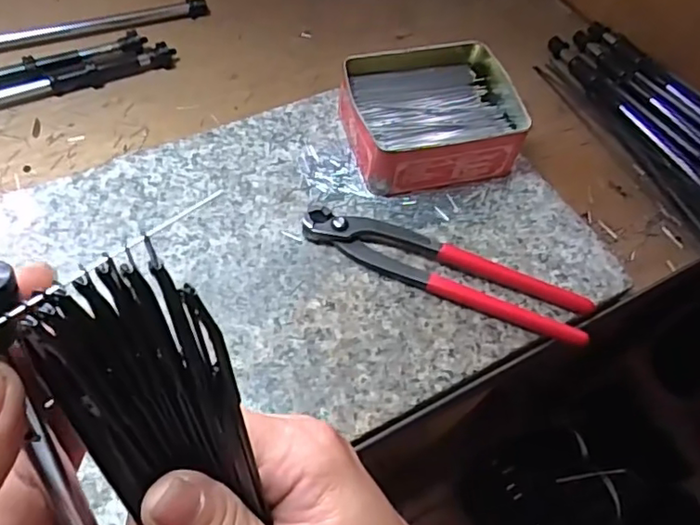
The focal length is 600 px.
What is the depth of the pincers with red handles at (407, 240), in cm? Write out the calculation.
Opposite edges: (302, 224), (587, 334)
Real span ≈ 20.2 cm
Span in pixels = √((587 - 302)² + (334 - 224)²) = 305 px
Depth = focal length × real span / span in pixels = 600 × 20.2 / 305 = 39.7 cm
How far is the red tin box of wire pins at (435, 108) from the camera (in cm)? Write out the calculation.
Opposite edges: (340, 117), (530, 117)
Real span ≈ 14.3 cm
Span in pixels = 530 - 340 = 190 px
Depth = focal length × real span / span in pixels = 600 × 14.3 / 190 = 45.2 cm
